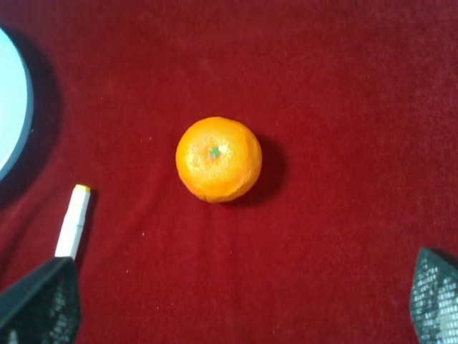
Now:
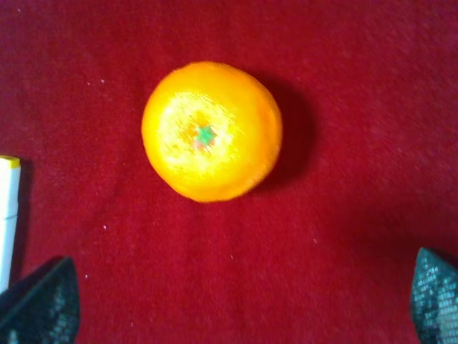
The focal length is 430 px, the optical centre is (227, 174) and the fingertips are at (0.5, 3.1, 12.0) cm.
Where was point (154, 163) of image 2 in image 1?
[182, 173]
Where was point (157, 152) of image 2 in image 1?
[185, 163]
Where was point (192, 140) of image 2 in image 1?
[206, 155]
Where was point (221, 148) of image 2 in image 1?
[223, 159]
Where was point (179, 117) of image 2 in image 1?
[199, 143]
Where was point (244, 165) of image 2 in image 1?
[238, 169]
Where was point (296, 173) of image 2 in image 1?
[273, 192]
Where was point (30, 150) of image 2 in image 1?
[98, 182]
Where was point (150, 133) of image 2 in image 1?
[181, 154]
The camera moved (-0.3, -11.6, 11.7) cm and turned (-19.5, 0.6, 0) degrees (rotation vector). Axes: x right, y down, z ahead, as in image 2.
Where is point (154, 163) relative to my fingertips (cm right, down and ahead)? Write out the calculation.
In image 1: (182, 173)
Lens distortion: small
Corrected for the turn = (182, 173) rotated by (19.5, -0.6, 0) degrees = (174, 21)
Parallax in y = 21 − 163 = -142 px
Pixels from centre = 21 − 174 = -153 px
Depth = (focal length × move down − pixels from centre × move ahead) / parallax = (430 × (-11.6) − (-153) × 11.7) / (-142) = (-4988 − (-1790.1)) / (-142) = -3197.9 / (-142) = 22.5 cm
Right of the camera = (x − centre x) × depth / focal length = (154 − 227) × 22.5 / 430 = -3.8 cm
Down from the camera = (y − centre y) × depth / focal length = (163 − 174) × 22.5 / 430 = -0.6 cm
Offset = (right, down, depth) − fingertips = (-3.8, -0.6, 22.5) − (0.5, 3.1, 12.0) = (-4.3, -3.7, 10.5) cm
If I closed now, would that point be between the fingertips? no
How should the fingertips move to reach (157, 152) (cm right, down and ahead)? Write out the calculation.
In image 1: (185, 163)
Lens distortion: small
Corrected for the turn = (185, 163) rotated by (19.5, -0.6, 0) degrees = (177, 9)
Parallax in y = 9 − 152 = -143 px
Pixels from centre = 9 − 174 = -165 px
Depth = (focal length × move down − pixels from centre × move ahead) / parallax = (430 × (-11.6) − (-165) × 11.7) / (-143) = (-4988 − (-1930.5)) / (-143) = -3057.5 / (-143) = 21.4 cm
Right of the camera = (x − centre x) × depth / focal length = (157 − 227) × 21.4 / 430 = -3.5 cm
Down from the camera = (y − centre y) × depth / focal length = (152 − 174) × 21.4 / 430 = -1.1 cm
Offset = (right, down, depth) − fingertips = (-3.5, -1.1, 21.4) − (0.5, 3.1, 12.0) = (-4.0, -4.2, 9.4) cm
If I closed now, would that point be between the fingertips? no
